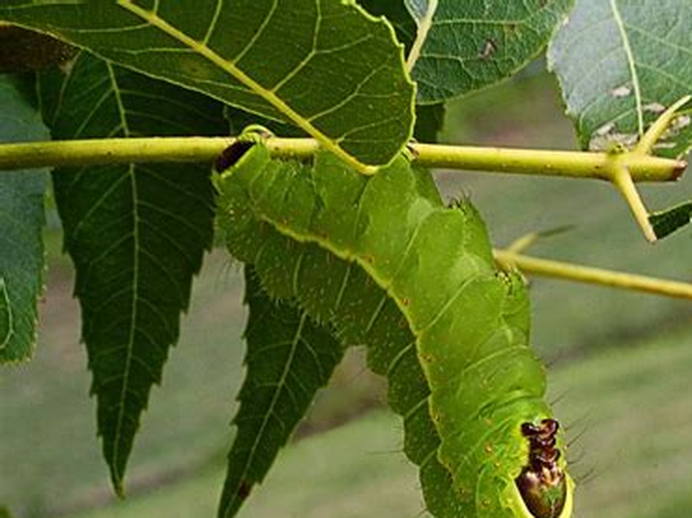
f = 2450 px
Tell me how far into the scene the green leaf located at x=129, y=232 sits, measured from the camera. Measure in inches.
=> Maybe 13 inches.
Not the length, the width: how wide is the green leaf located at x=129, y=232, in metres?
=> 0.02 metres wide.
